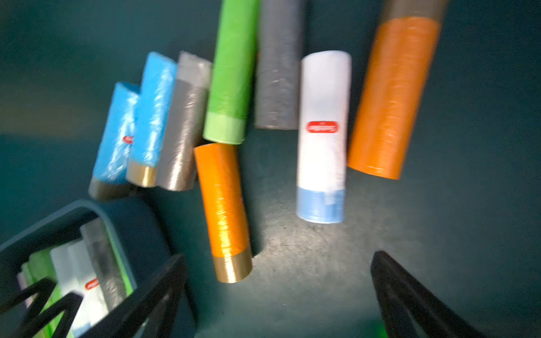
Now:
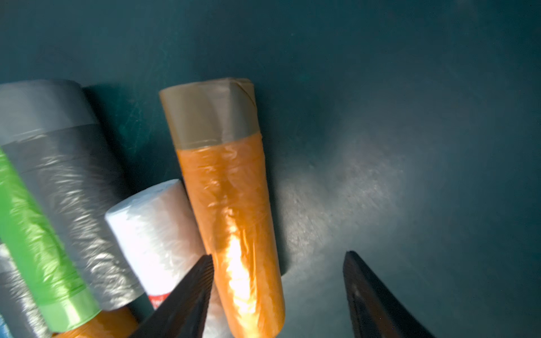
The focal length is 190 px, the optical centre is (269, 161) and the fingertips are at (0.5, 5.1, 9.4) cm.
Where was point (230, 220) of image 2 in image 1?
[411, 70]
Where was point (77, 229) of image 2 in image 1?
[282, 60]
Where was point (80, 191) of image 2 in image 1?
[294, 36]
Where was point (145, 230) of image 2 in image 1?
[335, 69]
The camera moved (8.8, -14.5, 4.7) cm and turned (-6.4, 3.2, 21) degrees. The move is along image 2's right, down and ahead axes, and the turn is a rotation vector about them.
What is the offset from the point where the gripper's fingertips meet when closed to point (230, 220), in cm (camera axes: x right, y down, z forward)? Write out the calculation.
Same point in image 1: (411, 70)
Lens distortion: small
Corrected for the turn = (411, 70) rotated by (6.4, -3.2, -21) degrees = (358, 0)
Parallax in y = 0 − 220 = -220 px
Pixels from centre = 0 − 161 = -161 px
Depth = (focal length × move down − pixels from centre × move ahead) / parallax = (190 × (-14.5) − (-161) × 4.7) / (-220) = (-2755 − (-756.7)) / (-220) = -1998.3 / (-220) = 9.1 cm
Right of the camera ≈ -1.9 cm
Down from the camera ≈ 2.6 cm
From the fingertips = (right, down, depth) − fingertips = (-1.9, 2.6, 9.1) − (0.5, 5.1, 9.4) = (-2.4, -2.5, -0.3) cm
Between the fingers? no
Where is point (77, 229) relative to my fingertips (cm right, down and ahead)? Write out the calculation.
Same point in image 1: (282, 60)
Lens distortion: small
Corrected for the turn = (282, 60) rotated by (6.4, -3.2, -21) degrees = (228, 35)
Parallax in y = 35 − 229 = -194 px
Pixels from centre = 35 − 161 = -126 px
Depth = (focal length × move down − pixels from centre × move ahead) / parallax = (190 × (-14.5) − (-126) × 4.7) / (-194) = (-2755 − (-592.2)) / (-194) = -2162.8 / (-194) = 11.1 cm
Right of the camera ≈ -11.3 cm
Down from the camera ≈ 3.8 cm
From the fingertips = (right, down, depth) − fingertips = (-11.3, 3.8, 11.1) − (0.5, 5.1, 9.4) = (-11.8, -1.3, 1.7) cm
Between the fingers? no
